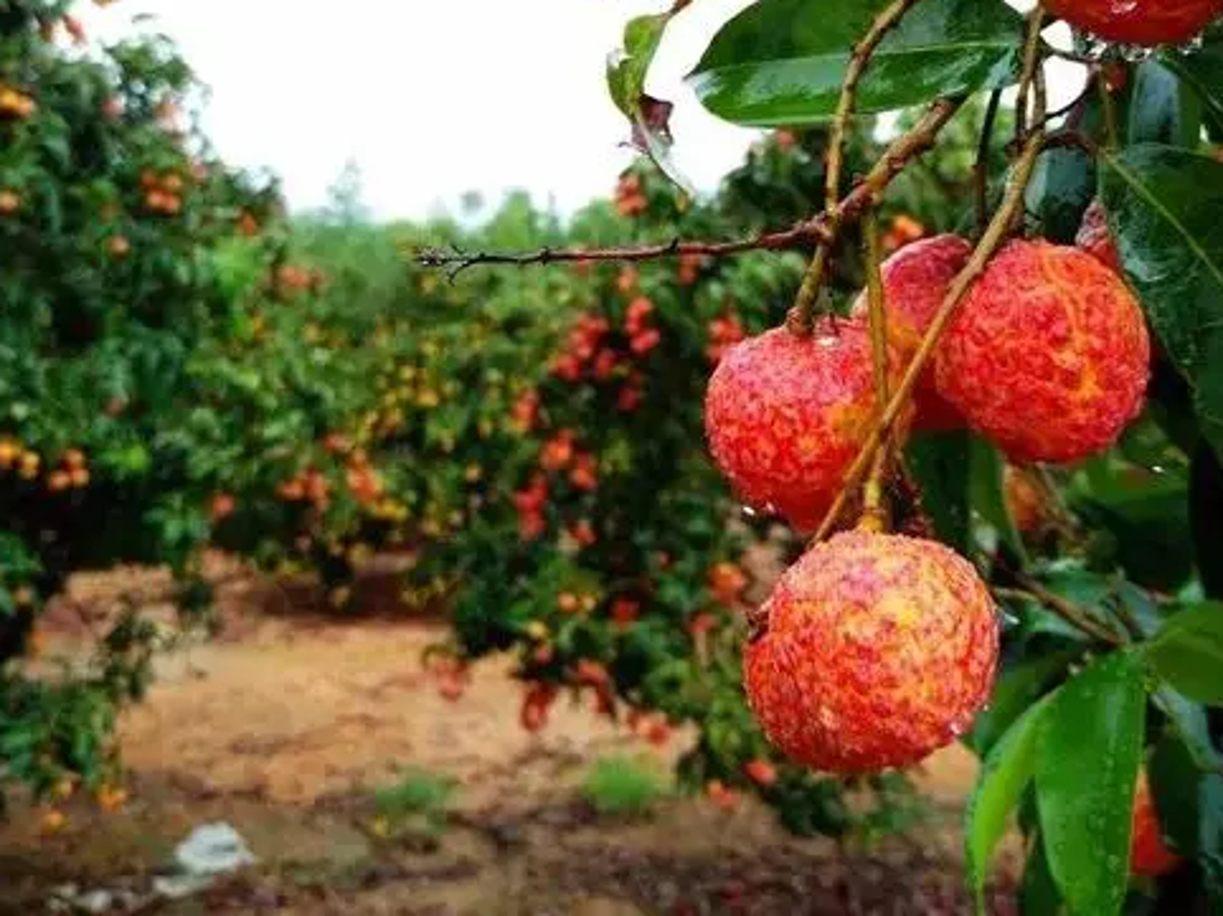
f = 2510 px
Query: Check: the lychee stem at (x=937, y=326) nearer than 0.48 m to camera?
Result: Yes
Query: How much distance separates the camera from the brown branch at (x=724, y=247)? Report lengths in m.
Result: 0.347 m
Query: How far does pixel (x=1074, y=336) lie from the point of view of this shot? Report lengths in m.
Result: 0.348 m
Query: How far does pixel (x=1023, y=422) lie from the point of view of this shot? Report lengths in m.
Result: 0.353 m
